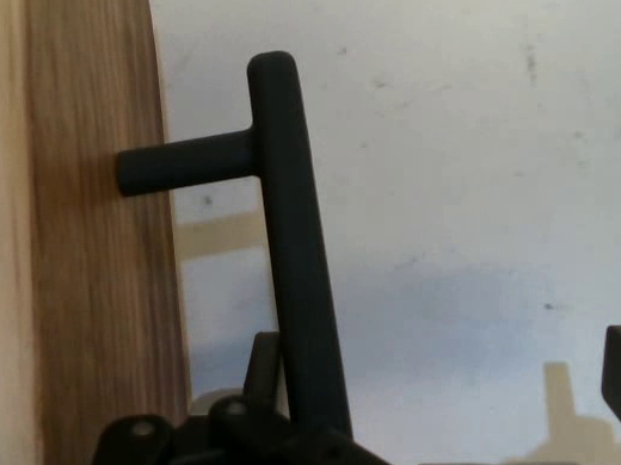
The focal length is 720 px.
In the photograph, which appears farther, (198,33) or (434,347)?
(198,33)

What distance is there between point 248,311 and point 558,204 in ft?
0.38

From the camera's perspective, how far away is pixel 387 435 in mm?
242

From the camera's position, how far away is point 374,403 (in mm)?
245

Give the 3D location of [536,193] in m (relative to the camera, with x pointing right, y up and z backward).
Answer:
(0.080, 0.014, -0.257)

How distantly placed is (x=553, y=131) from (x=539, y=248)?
0.146 feet

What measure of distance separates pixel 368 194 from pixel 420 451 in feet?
0.30

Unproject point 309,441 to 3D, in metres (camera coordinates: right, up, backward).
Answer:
(0.000, -0.033, -0.113)

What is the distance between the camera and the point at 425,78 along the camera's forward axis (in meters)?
0.28

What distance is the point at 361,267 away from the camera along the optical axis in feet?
0.85

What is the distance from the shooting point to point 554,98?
10.49 inches

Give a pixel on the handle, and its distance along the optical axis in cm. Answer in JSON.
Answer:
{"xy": [291, 236], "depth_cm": 18.0}

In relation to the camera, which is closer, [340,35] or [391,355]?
[391,355]

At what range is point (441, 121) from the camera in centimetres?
27.0

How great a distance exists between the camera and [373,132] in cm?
27.3

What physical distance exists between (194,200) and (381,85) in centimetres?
8.5

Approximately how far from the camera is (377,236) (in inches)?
10.29
